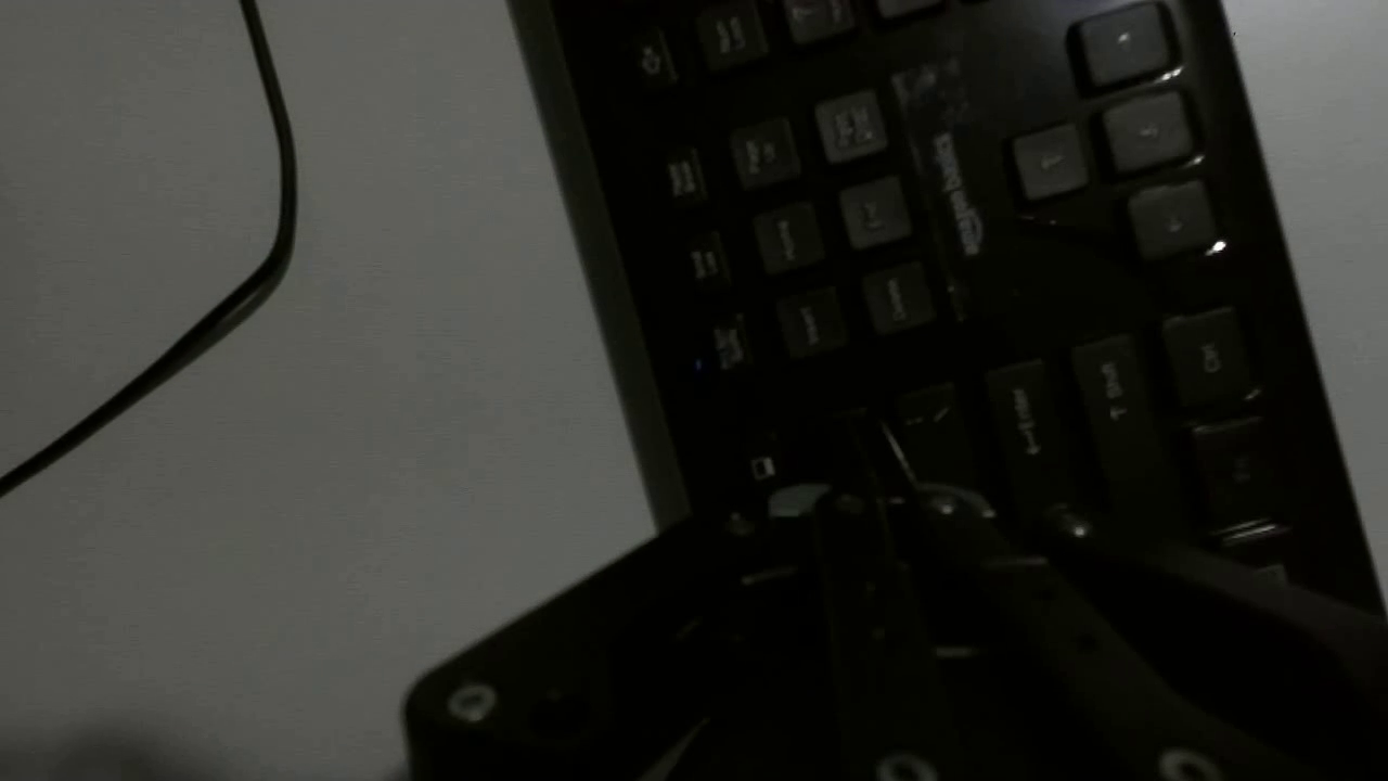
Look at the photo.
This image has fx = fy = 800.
**Estimate how far from the lens the keys @ (898,297) is.
(1) 17 centimeters
(2) 12 centimeters**
(1)

